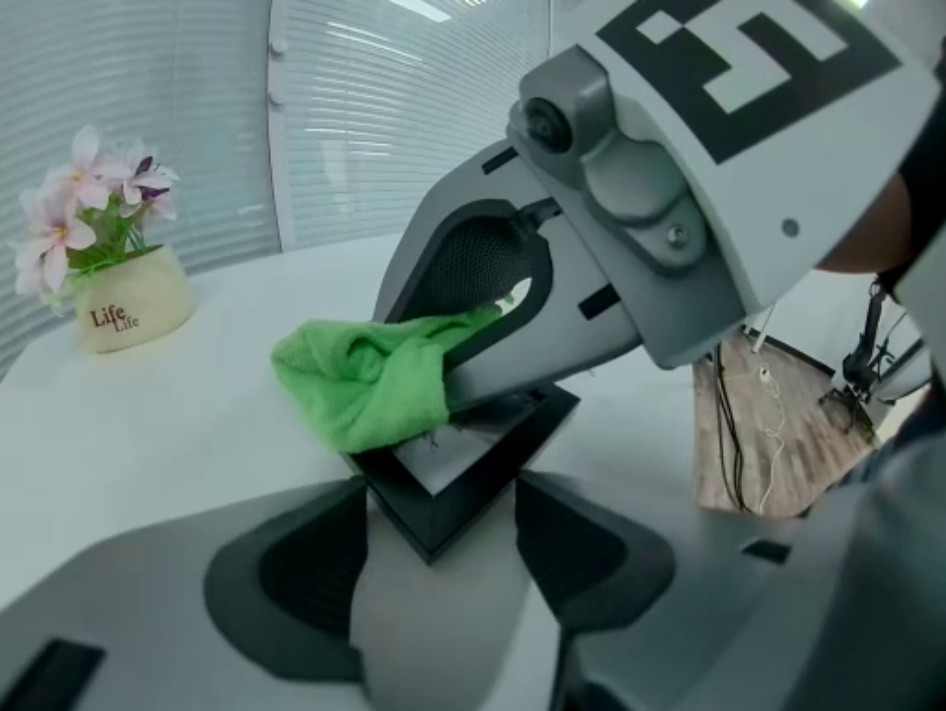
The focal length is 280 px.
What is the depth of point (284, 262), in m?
0.41
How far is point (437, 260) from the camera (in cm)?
12.6
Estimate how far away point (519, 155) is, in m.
0.11
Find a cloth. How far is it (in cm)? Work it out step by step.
Location: (363, 385)
Opposite edges: (385, 325), (395, 444)
Apparent size = sqrt((395 - 385)^2 + (444 - 325)^2) = 119 px
Real size: about 5.2 cm
Depth = focal length * real size / apparent size = 280 * 5.2 / 119 = 12.2 cm
